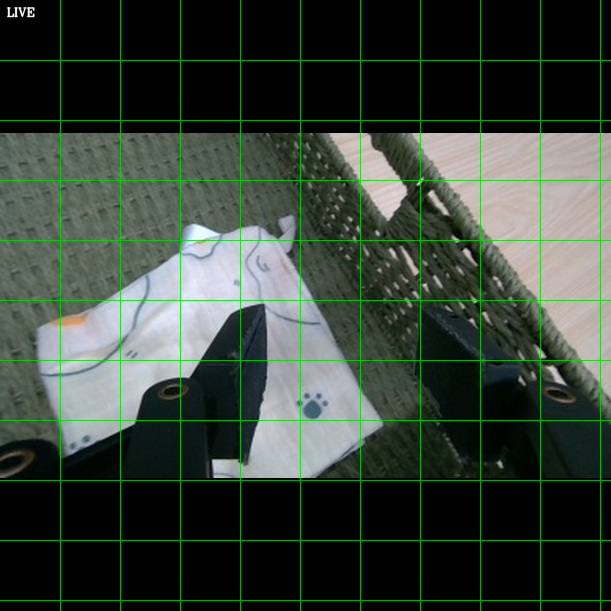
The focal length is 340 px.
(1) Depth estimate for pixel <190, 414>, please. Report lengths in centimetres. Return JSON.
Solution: {"result_cm": 6.2}
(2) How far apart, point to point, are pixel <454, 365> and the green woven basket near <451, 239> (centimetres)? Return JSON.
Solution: {"result_cm": 8.1}
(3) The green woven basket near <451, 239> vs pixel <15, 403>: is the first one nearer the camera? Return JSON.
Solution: {"result": true}
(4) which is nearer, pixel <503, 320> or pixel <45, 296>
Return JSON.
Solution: {"result": "pixel <503, 320>"}
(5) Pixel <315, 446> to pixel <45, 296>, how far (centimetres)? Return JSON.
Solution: {"result_cm": 18.3}
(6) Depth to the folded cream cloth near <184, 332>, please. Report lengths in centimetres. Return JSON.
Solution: {"result_cm": 19.6}
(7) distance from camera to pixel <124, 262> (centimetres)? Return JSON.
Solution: {"result_cm": 22.3}
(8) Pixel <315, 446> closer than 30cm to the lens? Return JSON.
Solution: {"result": true}
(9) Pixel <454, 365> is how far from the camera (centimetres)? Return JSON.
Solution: {"result_cm": 8.0}
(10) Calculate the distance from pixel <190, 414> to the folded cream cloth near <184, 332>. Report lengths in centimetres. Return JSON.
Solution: {"result_cm": 14.3}
